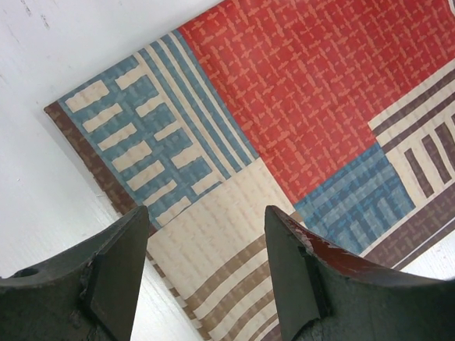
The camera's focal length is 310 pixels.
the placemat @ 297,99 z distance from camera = 26.6 cm
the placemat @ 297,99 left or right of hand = right
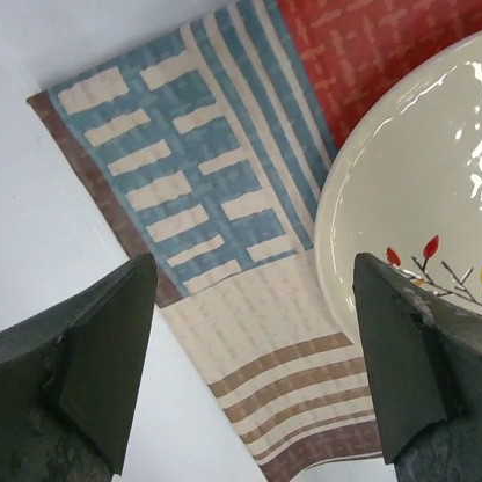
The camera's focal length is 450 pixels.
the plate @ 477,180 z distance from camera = 21.6 cm
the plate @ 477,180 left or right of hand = right
